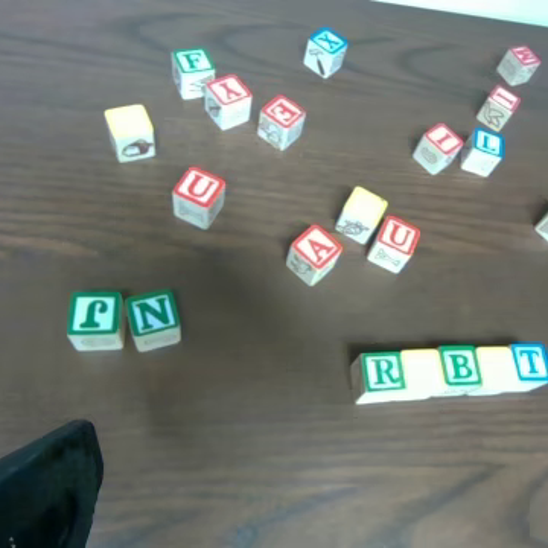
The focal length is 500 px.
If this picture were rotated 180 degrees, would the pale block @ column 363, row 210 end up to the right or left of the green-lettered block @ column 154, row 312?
left
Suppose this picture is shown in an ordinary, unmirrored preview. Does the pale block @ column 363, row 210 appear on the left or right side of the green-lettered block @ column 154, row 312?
right
